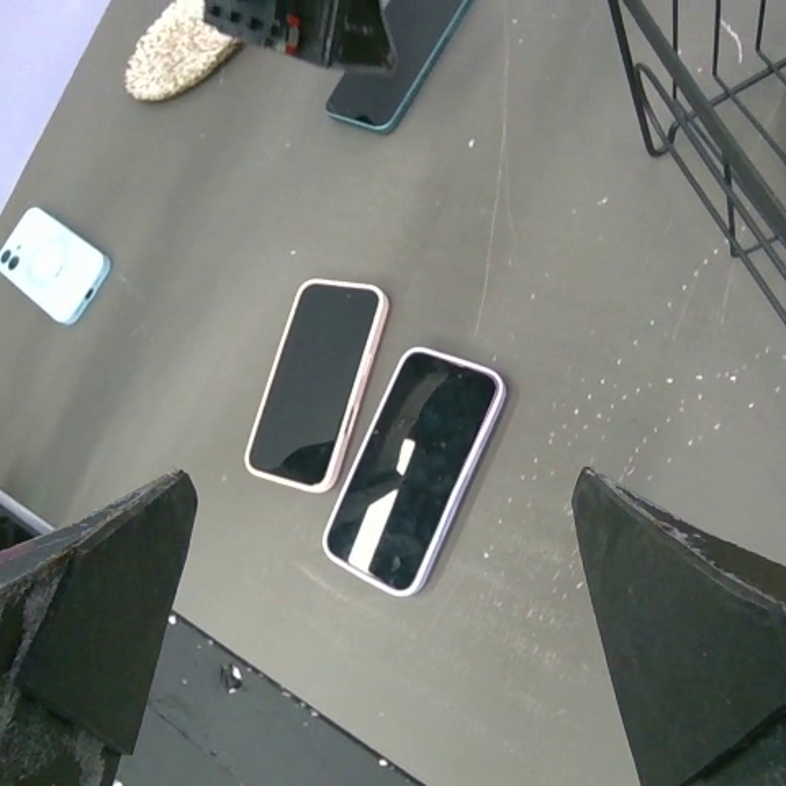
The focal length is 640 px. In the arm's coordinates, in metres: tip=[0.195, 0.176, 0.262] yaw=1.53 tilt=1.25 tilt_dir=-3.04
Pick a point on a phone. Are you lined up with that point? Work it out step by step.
Phone: at (393, 514)
Where the gripper would land if lowered vertically: (564, 570)
Error right in the picture ≈ -0.102 m
Error up in the picture ≈ 0.038 m
Picture right, in the arm's axes = (cos(yaw), sin(yaw)) = (cos(1.53), sin(1.53)) = (0.041, 0.999)
Picture up, in the arm's axes = (-sin(yaw), cos(yaw)) = (-0.999, 0.041)
Move = error right × picture right + error up × picture up = -0.102 × (0.041, 0.999) + 0.038 × (-0.999, 0.041) = (-0.042, -0.100) m
New position = tip + move = (0.195, 0.176) + (-0.042, -0.100) = (0.153, 0.076) m
Distance to move = √((-0.042)² + (-0.100)²) = 0.108 m
Lined up (within 0.02 m)? 0.108 ≥ 0.02, so no
